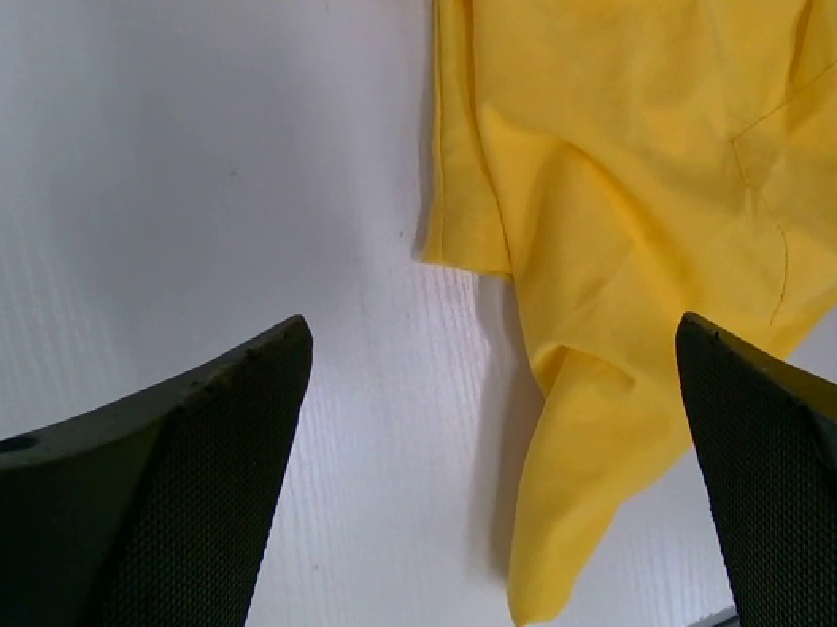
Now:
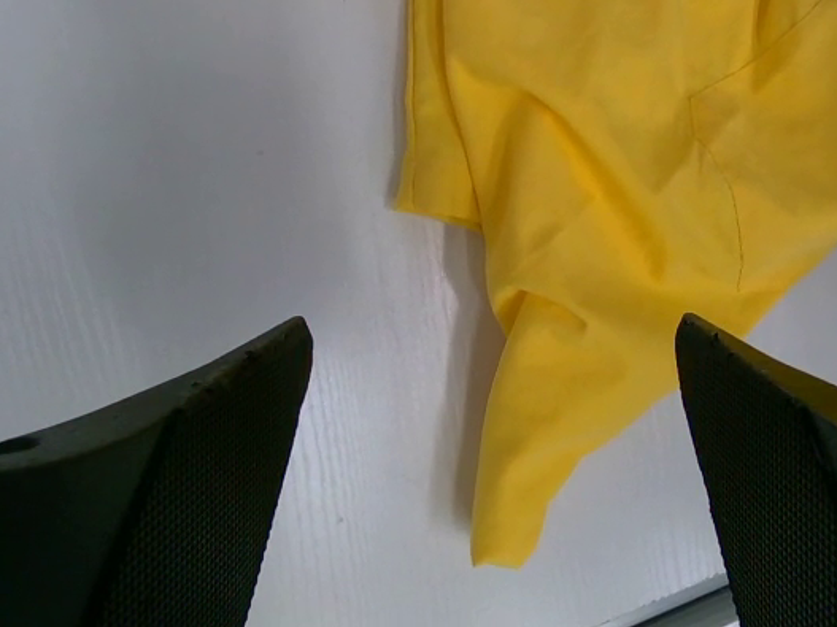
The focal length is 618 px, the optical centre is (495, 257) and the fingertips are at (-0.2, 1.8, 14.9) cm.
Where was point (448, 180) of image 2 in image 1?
[480, 232]
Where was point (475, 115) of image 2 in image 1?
[509, 164]
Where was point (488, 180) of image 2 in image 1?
[524, 232]
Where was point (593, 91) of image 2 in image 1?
[632, 137]
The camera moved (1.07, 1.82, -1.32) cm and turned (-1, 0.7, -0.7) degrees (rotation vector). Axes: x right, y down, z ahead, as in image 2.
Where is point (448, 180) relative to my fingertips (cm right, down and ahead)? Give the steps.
In image 1: (480, 232)
Lens distortion: small
Corrected for the turn = (480, 232) rotated by (1, -0.7, 0.7) degrees = (473, 221)
Parallax in y = 221 - 180 = 41 px
Pixels from centre = 221 - 257 = -36 px
Depth = (focal length * move down - pixels from centre * move ahead) / parallax = (618 * 1.82 - (-36) * (-1.32)) / 41 = (1124.76 - 47.52) / 41 = 1077.24 / 41 = 26.3 cm
Right of the camera = (x - centre x) * depth / focal length = (448 - 495) * 26.3 / 618 = -2.0 cm
Down from the camera = (y - centre y) * depth / focal length = (180 - 257) * 26.3 / 618 = -3.3 cm
Offset = (right, down, depth) - fingertips = (-2.0, -3.3, 26.3) - (-0.2, 1.8, 14.9) = (-1.8, -5.1, 11.4) cm
If I closed now, would that point be between the fingertips? no
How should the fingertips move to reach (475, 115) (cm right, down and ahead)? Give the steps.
In image 1: (509, 164)
Lens distortion: small
Corrected for the turn = (509, 164) rotated by (1, -0.7, 0.7) degrees = (503, 153)
Parallax in y = 153 - 115 = 38 px
Pixels from centre = 153 - 257 = -104 px
Depth = (focal length * move down - pixels from centre * move ahead) / parallax = (618 * 1.82 - (-104) * (-1.32)) / 38 = (1124.76 - 137.28) / 38 = 987.48 / 38 = 26.0 cm
Right of the camera = (x - centre x) * depth / focal length = (475 - 495) * 26.0 / 618 = -0.8 cm
Down from the camera = (y - centre y) * depth / focal length = (115 - 257) * 26.0 / 618 = -6.0 cm
Offset = (right, down, depth) - fingertips = (-0.8, -6.0, 26.0) - (-0.2, 1.8, 14.9) = (-0.6, -7.8, 11.1) cm
If I closed now, would that point be between the fingertips? no
